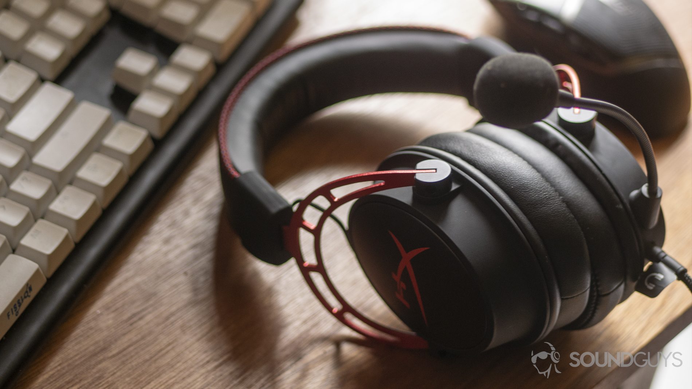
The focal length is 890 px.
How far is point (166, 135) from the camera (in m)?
0.415
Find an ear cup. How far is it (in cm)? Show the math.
Location: (582, 213)
Edge pixels: (488, 123), (620, 298)
Span in the image = √((620 − 488)² + (298 − 123)²) = 219 px
Physical span ≈ 8.0 cm
Depth = focal length × physical span / span in the image = 890 × 8.0 / 219 = 32.5 cm
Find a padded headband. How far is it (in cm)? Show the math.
Location: (318, 91)
Edge pixels: (223, 179), (488, 37)
Span in the image = √((488 − 223)² + (179 − 37)²) = 301 px
Physical span ≈ 14.2 cm
Depth = focal length × physical span / span in the image = 890 × 14.2 / 301 = 42.0 cm
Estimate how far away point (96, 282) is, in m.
0.385
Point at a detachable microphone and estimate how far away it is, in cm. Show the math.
Location: (516, 90)
Edge pixels: (473, 97), (559, 82)
Span in the image = √((559 − 473)² + (97 − 82)²) = 87 px
Physical span ≈ 2.9 cm
Depth = focal length × physical span / span in the image = 890 × 2.9 / 87 = 29.7 cm
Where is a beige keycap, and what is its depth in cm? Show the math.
Location: (72, 144)
Edge pixels: (44, 176), (102, 108)
Span in the image = √((102 − 44)² + (176 − 108)²) = 89 px
Physical span ≈ 3.9 cm
Depth = focal length × physical span / span in the image = 890 × 3.9 / 89 = 39.0 cm
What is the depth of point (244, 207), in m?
0.364
